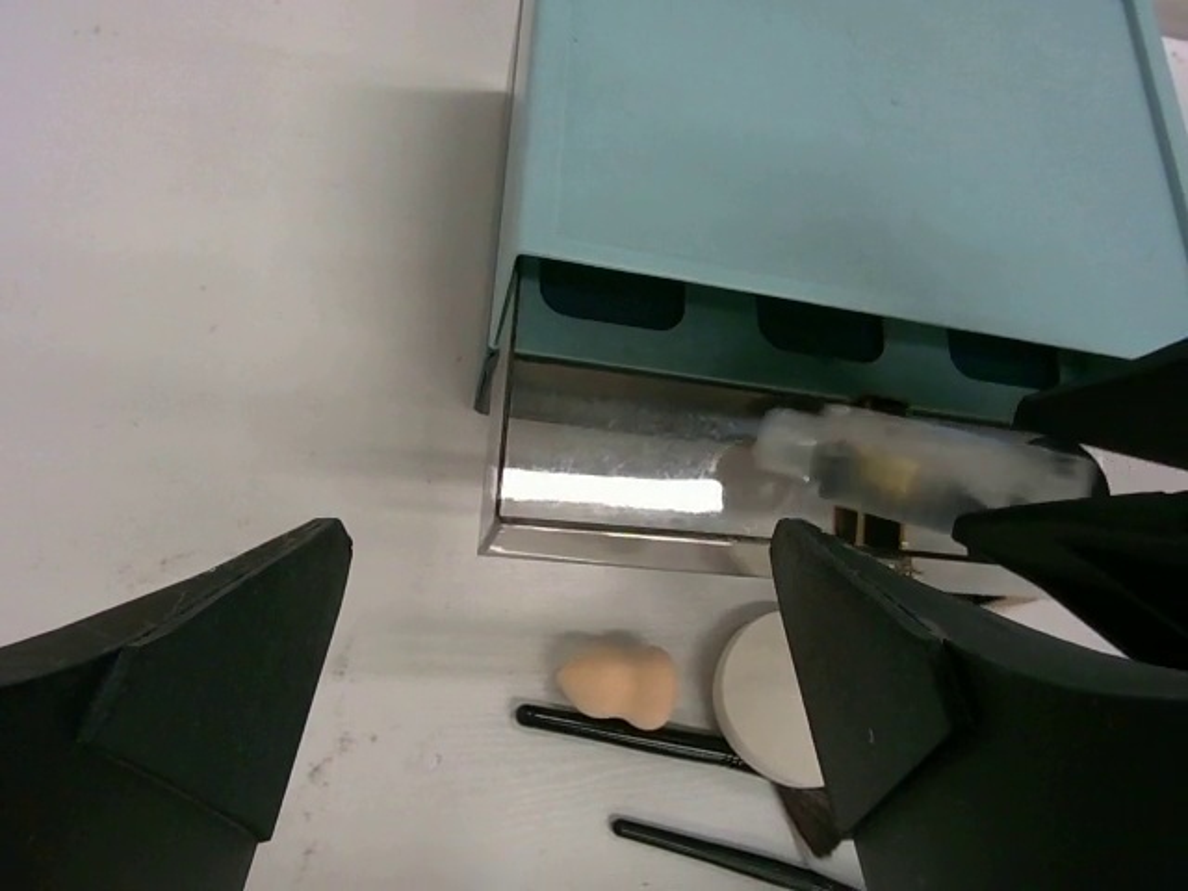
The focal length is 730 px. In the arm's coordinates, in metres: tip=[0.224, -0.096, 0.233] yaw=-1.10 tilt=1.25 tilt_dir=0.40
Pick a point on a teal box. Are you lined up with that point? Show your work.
Teal box: pixel (838, 149)
Where the gripper would land if it went straight down: (482, 644)
Offset right in the image ≈ 0.125 m
Offset up in the image ≈ 0.188 m
Image right, in the arm's axes = (cos(yaw), sin(yaw)) = (cos(-1.10), sin(-1.10)) = (0.454, -0.891)
Image up, in the arm's axes = (-sin(yaw), cos(yaw)) = (0.891, 0.454)
Move = offset right × image right + offset up × image up = 0.125 × (0.454, -0.891) + 0.188 × (0.891, 0.454) = (0.224, -0.026) m
New position = tip + move = (0.224, -0.096) + (0.224, -0.026) = (0.448, -0.122) m
Distance to move = √(0.224² + (-0.026)²) = 0.226 m
Lined up (within 0.02 m)? 0.226 ≥ 0.02, so no
